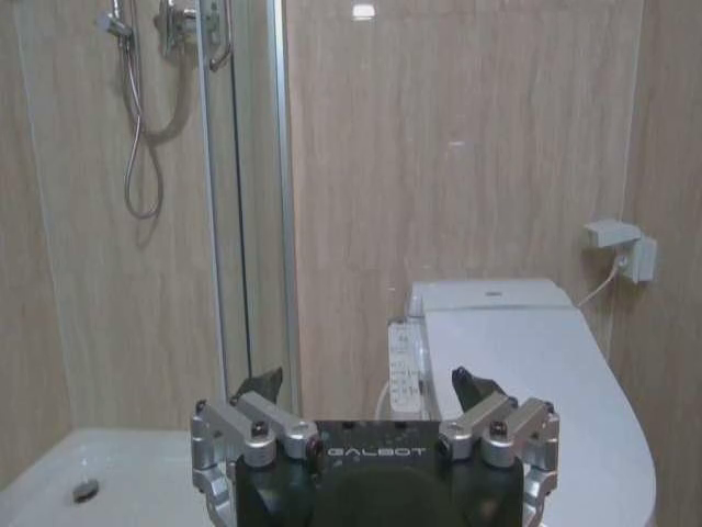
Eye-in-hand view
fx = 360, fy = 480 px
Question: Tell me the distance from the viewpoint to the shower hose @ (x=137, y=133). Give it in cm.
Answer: Somewhere near 116.0 centimeters.

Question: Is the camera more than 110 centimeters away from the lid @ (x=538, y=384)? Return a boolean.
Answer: false

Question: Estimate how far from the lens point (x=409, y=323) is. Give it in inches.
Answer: That's 38.7 inches.

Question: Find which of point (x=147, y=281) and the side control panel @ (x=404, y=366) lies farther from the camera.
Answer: It would be point (x=147, y=281).

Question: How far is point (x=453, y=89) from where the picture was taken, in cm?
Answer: Approximately 111.6 centimeters.

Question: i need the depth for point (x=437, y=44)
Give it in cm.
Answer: Its depth is about 110.5 centimeters.

